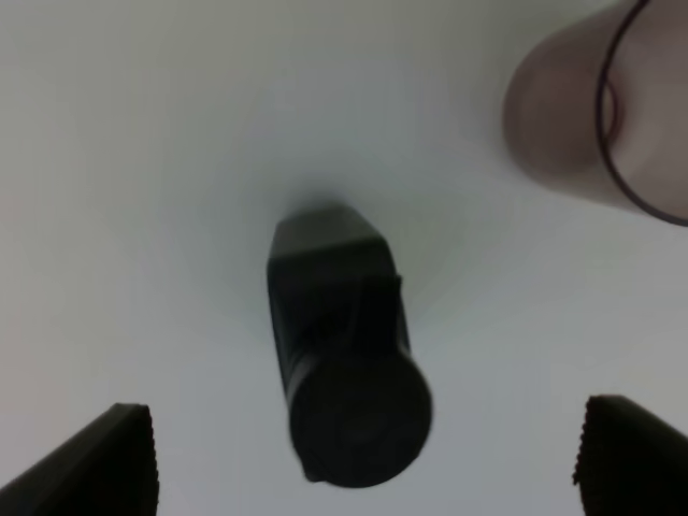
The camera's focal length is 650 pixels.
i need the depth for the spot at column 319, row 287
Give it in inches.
Roughly 6.0 in
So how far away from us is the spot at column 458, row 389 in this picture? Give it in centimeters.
Roughly 26.8 cm
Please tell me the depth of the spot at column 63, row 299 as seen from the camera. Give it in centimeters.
Roughly 24.6 cm
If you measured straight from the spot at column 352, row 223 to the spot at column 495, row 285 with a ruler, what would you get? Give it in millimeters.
Roughly 82 mm
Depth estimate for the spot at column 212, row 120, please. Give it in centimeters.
Roughly 23.9 cm
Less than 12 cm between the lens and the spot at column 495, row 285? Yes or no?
No
